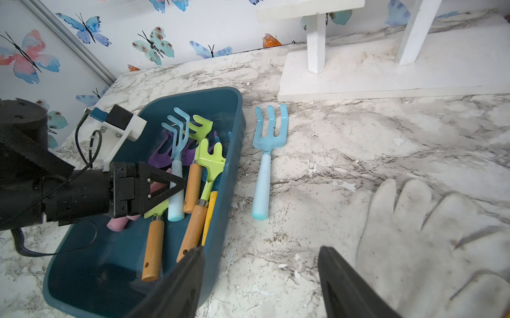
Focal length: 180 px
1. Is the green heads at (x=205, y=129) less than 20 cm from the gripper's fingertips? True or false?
False
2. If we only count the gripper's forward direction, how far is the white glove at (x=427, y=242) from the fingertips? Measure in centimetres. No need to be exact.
Estimated 8 cm.
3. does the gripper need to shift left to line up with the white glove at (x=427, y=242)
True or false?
False
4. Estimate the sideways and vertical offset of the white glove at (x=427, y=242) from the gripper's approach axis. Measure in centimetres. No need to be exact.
Move the gripper 19 cm to the right and 8 cm down.
